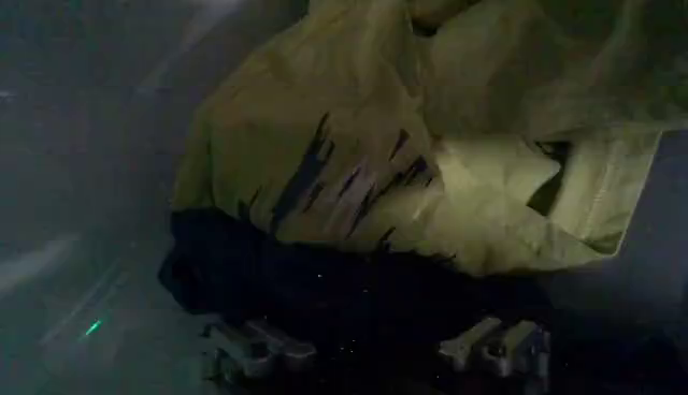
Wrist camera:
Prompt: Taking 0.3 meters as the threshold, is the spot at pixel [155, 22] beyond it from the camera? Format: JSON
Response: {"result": false}

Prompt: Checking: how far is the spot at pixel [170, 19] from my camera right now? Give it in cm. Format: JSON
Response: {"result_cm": 21.4}

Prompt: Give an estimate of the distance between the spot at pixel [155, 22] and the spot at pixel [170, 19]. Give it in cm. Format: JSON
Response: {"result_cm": 0.9}

